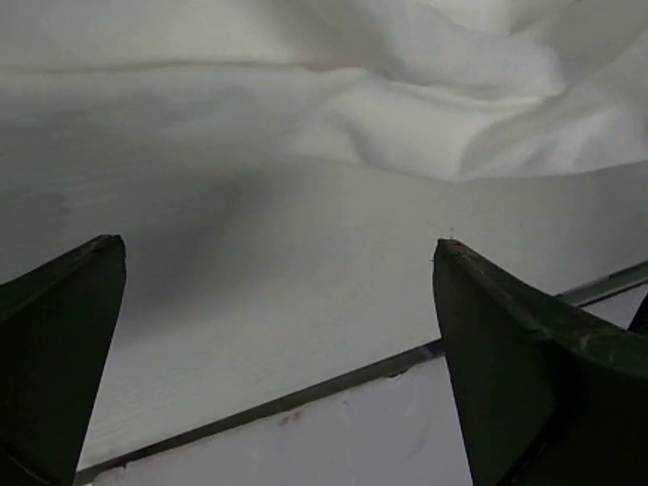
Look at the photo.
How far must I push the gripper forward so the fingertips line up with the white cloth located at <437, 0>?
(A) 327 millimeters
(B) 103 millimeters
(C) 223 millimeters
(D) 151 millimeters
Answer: (B) 103 millimeters
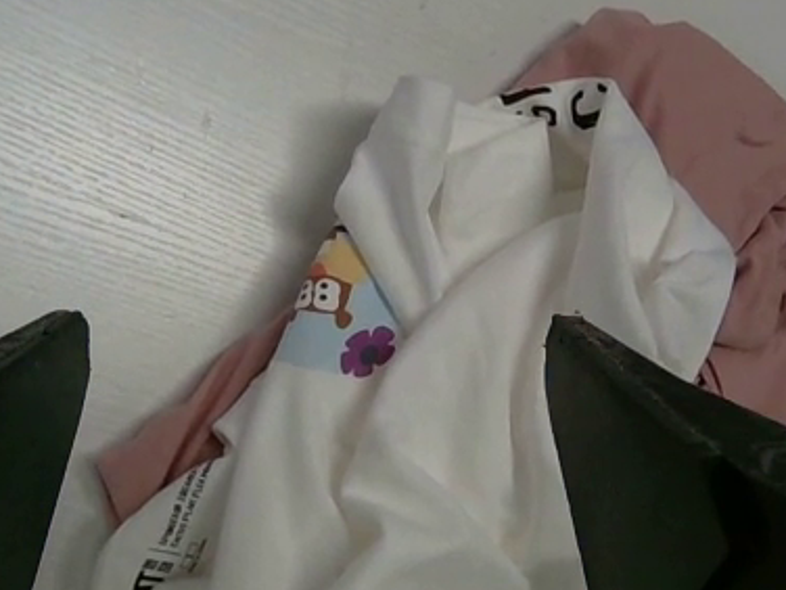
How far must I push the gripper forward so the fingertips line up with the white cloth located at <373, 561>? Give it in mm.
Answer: 6 millimeters
